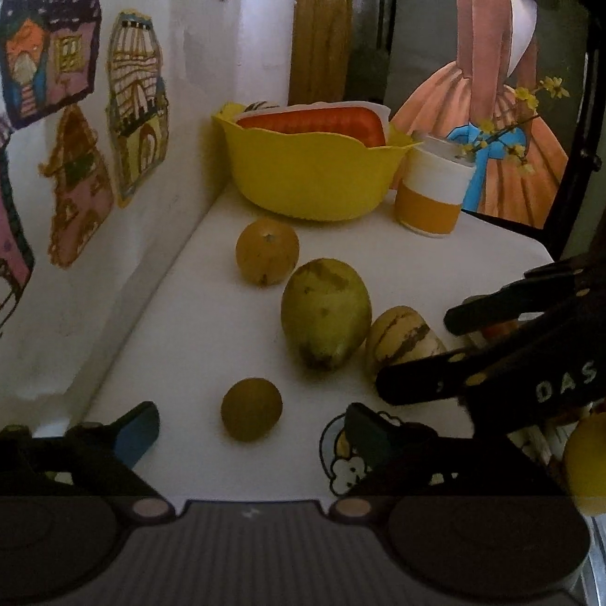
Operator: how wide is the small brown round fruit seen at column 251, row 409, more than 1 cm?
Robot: Yes.
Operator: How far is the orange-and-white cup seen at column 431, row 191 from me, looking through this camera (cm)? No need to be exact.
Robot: It's 31 cm away.
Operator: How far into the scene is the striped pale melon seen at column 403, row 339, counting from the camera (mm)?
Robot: 157 mm, roughly.
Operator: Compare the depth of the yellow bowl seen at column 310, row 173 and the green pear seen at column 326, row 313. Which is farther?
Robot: The more distant is the yellow bowl.
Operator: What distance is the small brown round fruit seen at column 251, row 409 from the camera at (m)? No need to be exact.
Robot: Approximately 0.15 m.
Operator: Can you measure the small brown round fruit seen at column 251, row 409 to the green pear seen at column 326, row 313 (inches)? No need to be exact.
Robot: It comes to 2 in.
